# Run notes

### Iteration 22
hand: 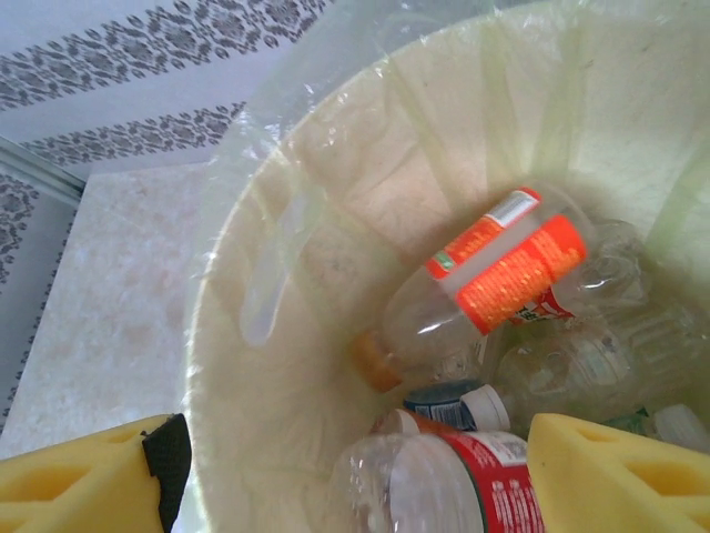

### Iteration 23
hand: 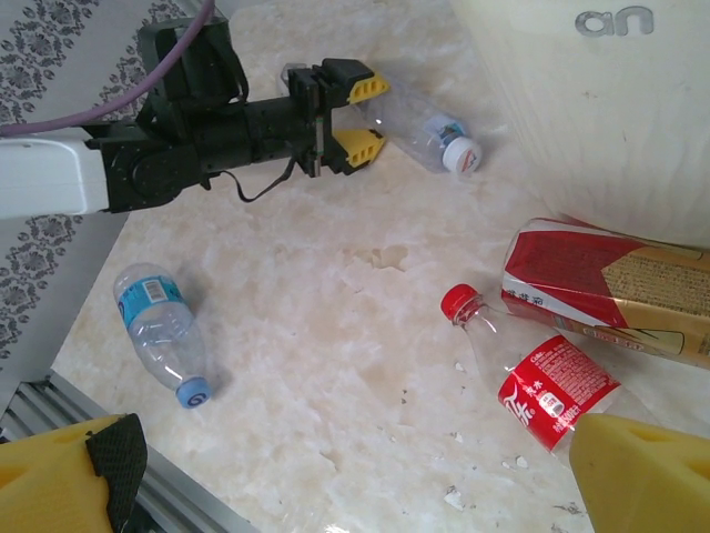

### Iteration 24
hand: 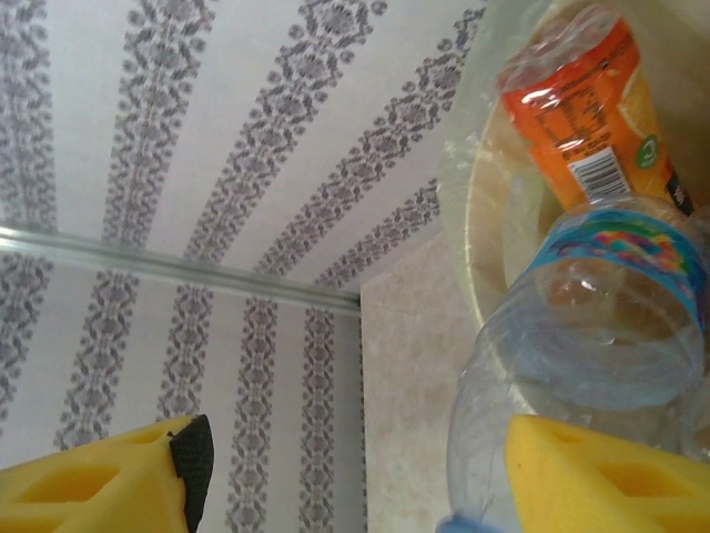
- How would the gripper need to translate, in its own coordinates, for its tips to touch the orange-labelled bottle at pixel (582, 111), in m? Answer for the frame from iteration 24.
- 0.101m right, 0.053m up, 0.135m forward
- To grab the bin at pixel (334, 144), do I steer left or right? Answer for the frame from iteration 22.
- Left
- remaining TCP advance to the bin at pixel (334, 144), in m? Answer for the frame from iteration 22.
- Around 0.148m
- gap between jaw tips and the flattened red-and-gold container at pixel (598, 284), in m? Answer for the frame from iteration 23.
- Around 0.228m
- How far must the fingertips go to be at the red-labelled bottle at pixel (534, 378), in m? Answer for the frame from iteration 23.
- Around 0.206m
